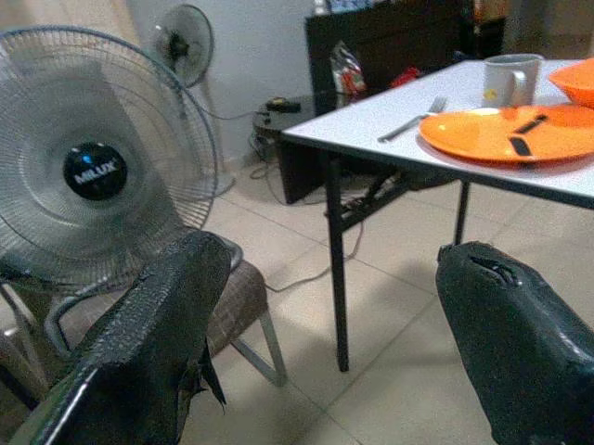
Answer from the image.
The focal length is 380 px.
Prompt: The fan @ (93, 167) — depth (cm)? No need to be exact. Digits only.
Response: 61

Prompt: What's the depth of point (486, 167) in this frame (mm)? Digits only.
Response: 468

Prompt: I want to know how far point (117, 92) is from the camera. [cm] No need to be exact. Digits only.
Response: 65

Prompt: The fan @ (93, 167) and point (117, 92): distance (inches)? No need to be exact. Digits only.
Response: 6

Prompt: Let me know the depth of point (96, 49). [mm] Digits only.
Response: 627

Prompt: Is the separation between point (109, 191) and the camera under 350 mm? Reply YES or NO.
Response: NO

